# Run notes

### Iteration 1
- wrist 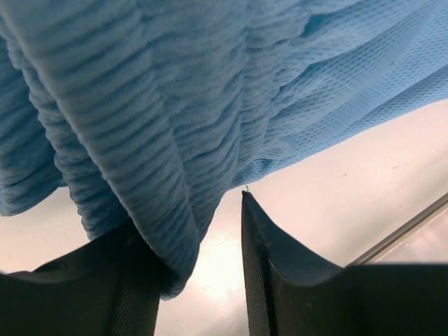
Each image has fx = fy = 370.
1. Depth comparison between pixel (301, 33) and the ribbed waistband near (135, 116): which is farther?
pixel (301, 33)

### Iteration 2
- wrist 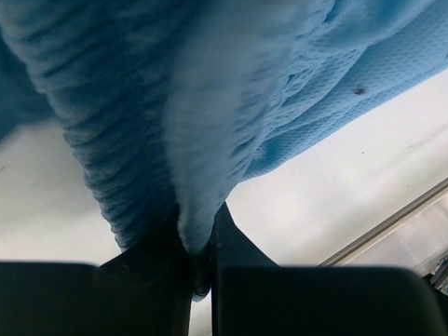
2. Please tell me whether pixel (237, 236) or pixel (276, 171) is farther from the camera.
pixel (276, 171)
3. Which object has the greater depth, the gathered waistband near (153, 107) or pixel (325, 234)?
pixel (325, 234)
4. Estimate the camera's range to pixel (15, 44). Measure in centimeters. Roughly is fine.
7 cm
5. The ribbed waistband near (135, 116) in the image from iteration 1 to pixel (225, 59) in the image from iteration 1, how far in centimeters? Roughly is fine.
3 cm
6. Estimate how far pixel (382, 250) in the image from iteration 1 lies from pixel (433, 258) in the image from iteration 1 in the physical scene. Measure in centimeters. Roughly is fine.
17 cm
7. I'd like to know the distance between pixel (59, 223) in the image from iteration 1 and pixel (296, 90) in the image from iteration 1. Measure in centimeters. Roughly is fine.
11 cm
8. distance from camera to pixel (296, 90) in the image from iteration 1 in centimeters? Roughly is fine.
13 cm
